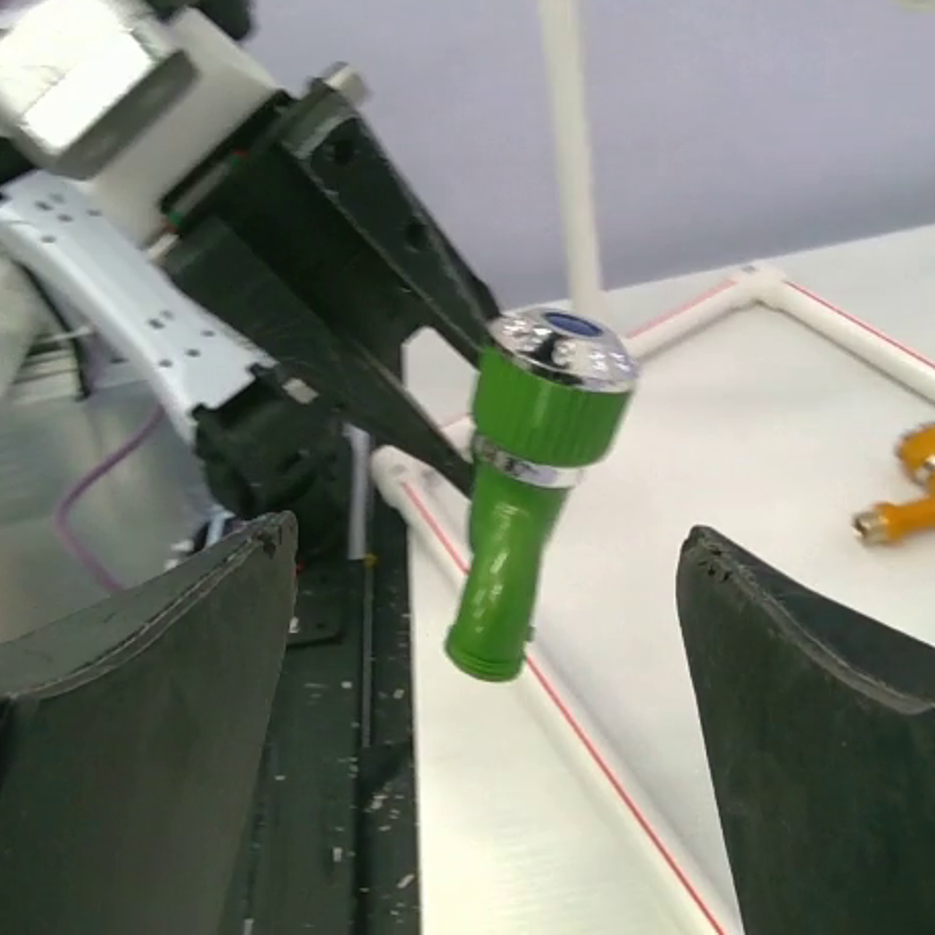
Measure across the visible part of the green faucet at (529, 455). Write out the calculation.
Actual size ≈ 9.0 cm
Edges: (459, 668), (576, 315)
Size in pixels = √((576 - 459)² + (668 - 315)²) = 372 px
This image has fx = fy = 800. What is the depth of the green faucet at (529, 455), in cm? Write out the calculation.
Distance from the camera = focal length × actual size / size in pixels = 800 × 9.0 / 372 = 19.4 cm
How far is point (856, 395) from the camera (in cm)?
62.0
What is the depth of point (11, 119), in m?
0.178
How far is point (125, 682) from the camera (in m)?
0.082
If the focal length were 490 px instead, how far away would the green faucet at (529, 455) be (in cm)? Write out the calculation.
Distance from the camera = focal length × actual size / size in pixels = 490 × 9.0 / 372 = 11.9 cm
